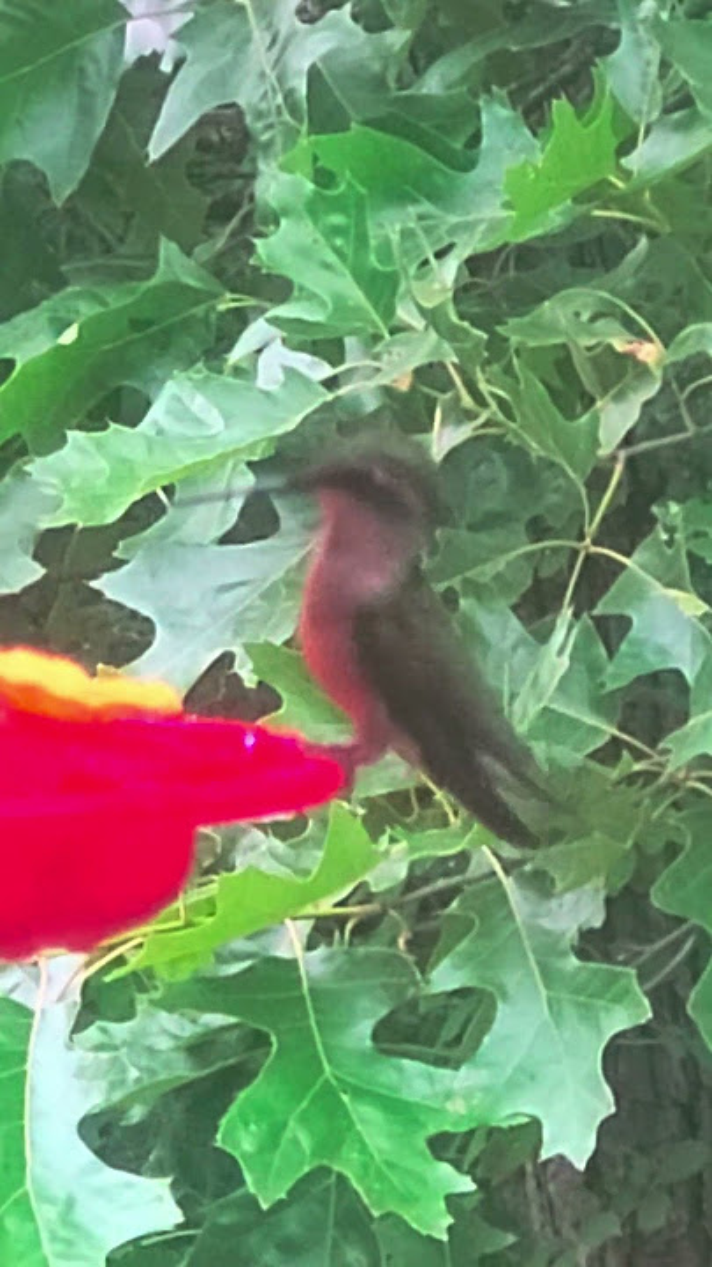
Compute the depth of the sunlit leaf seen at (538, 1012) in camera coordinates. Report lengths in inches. The sunlit leaf seen at (538, 1012) sits about 22.0 in away.
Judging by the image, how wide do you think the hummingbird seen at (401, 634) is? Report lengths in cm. I'd put it at 2.2 cm.
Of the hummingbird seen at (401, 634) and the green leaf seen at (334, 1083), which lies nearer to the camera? The hummingbird is nearer.
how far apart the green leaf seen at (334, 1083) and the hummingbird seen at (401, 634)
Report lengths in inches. About 6.6 in.
